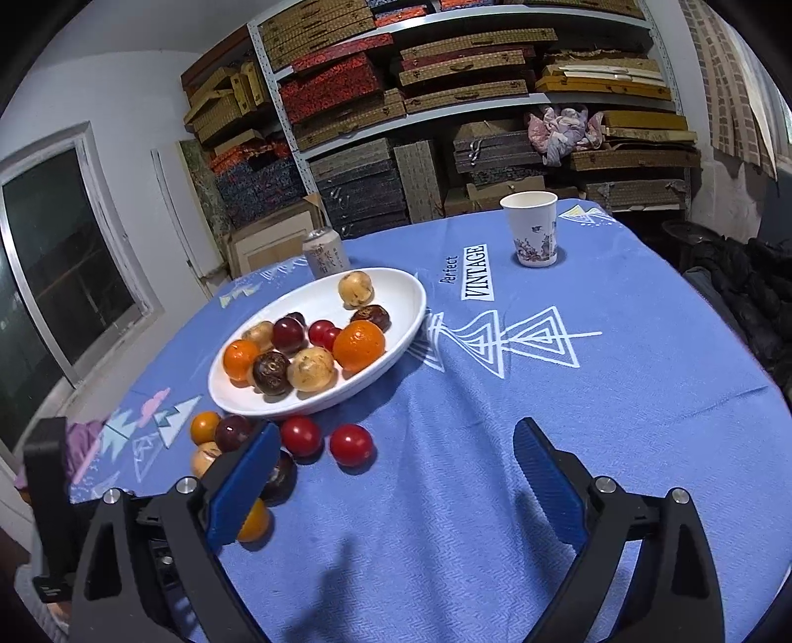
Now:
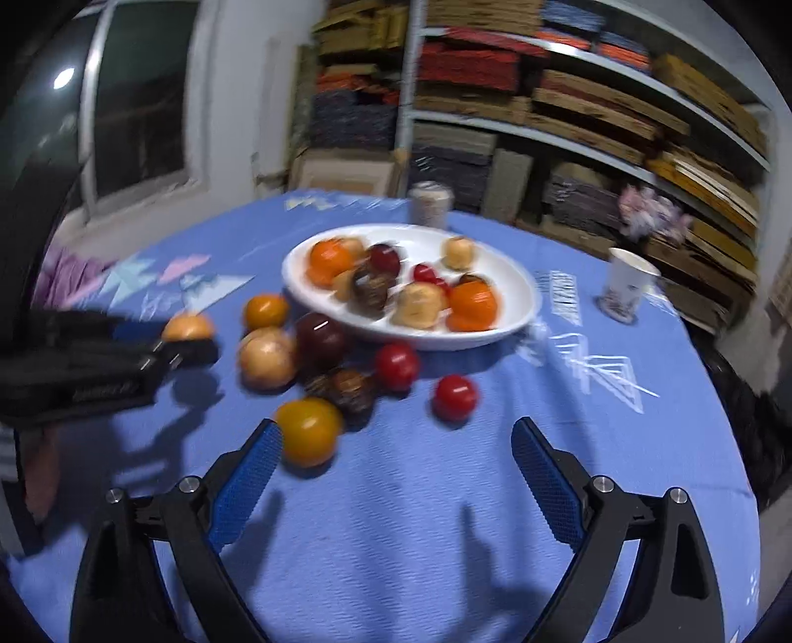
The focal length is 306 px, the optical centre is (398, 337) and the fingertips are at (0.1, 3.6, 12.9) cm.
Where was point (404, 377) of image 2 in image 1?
[309, 441]
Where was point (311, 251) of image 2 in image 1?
[223, 357]
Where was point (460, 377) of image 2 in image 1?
[353, 424]
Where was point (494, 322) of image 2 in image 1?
[382, 350]
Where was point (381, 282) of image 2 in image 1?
[277, 362]
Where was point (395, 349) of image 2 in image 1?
[293, 422]
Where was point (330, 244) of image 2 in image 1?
[236, 343]
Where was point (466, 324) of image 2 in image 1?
[354, 366]
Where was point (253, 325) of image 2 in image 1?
[198, 442]
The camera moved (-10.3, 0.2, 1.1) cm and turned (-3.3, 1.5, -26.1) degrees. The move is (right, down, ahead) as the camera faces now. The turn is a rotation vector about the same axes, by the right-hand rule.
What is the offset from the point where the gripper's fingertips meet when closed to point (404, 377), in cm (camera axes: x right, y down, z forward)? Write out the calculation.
Match in image 1: (309, 441)
Lens distortion: too large to triangulate
Depth by eye ≈ 19.7 cm
Right of the camera = (x - centre x) * depth / focal length = (404 - 398) * 19.7 / 306 = 0.4 cm
Down from the camera = (y - centre y) * depth / focal length = (377 - 337) * 19.7 / 306 = 2.6 cm
Offset = (right, down, depth) - fingertips = (0.4, 2.6, 19.7) - (0.1, 3.6, 12.9) = (0.3, -1.0, 6.8) cm
Is that point where the fingertips would close? no
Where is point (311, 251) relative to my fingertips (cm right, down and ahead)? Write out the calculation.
Match in image 1: (223, 357)
Lens distortion: too large to triangulate
Depth by eye ≈ 28.2 cm
Right of the camera ≈ -8.5 cm
Down from the camera ≈ -8.5 cm
Offset = (right, down, depth) - fingertips = (-8.5, -8.5, 28.2) - (0.1, 3.6, 12.9) = (-8.6, -12.1, 15.3) cm
Is that point where the fingertips would close? no
